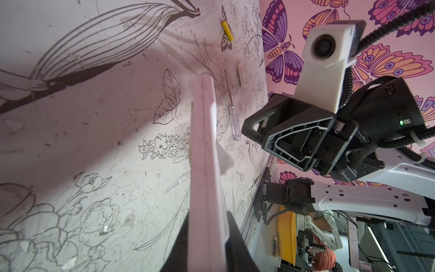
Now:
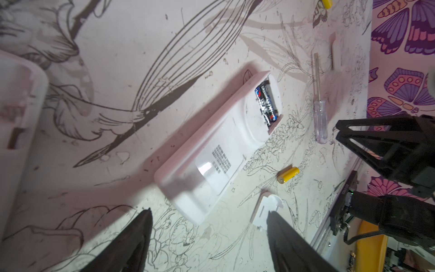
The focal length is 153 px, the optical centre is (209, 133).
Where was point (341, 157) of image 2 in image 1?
[256, 155]
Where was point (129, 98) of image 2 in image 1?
[27, 65]
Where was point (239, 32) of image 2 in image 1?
[157, 36]
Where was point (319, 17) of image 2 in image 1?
[225, 45]
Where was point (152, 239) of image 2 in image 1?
[54, 227]
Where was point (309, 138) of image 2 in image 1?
[228, 136]
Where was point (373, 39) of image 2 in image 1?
[267, 72]
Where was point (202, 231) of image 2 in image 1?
[124, 218]
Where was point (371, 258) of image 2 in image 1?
[286, 237]
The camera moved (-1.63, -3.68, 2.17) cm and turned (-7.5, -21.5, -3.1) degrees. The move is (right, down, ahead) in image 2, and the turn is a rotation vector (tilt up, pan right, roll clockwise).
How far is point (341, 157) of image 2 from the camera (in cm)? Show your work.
Match in image 1: (256, 155)
Lens distortion: small
Without the rotation = (256, 155) rotated by (7.5, 21.5, 3.1) degrees = (329, 142)
Shift in y = 142 - 157 = -15 px
Pixels from centre = 142 - 133 = 9 px
Depth = (focal length * move down - pixels from centre * move ahead) / shift = (153 * (-3.68) - 9 * 2.17) / (-15) = (-563.04 - 19.53) / (-15) = -582.57 / (-15) = 38.8 cm
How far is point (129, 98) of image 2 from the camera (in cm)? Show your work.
Match in image 1: (27, 65)
Lens distortion: small, but non-square pixels can throw off triangulation
Depth: about 9.7 cm
